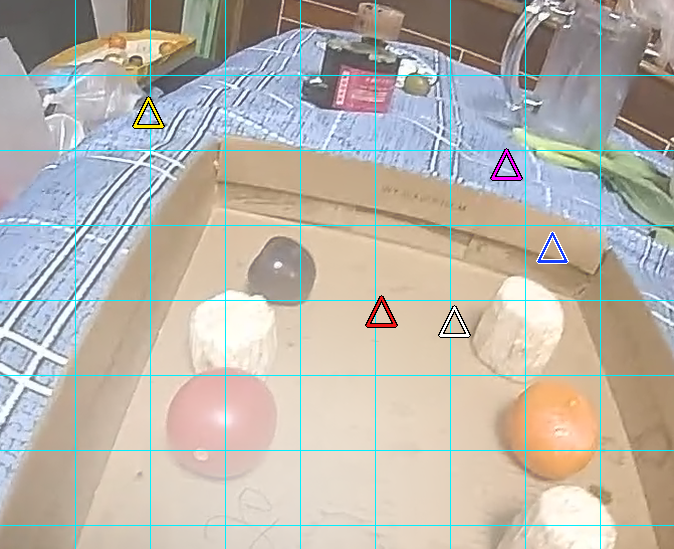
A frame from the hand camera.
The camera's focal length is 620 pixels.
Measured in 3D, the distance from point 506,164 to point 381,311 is 26 cm.
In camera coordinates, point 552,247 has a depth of 30 cm.
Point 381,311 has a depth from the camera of 25 cm.
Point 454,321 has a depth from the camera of 26 cm.
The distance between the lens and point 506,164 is 46 cm.
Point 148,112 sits 37 cm from the camera.
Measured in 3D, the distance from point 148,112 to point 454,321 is 23 cm.
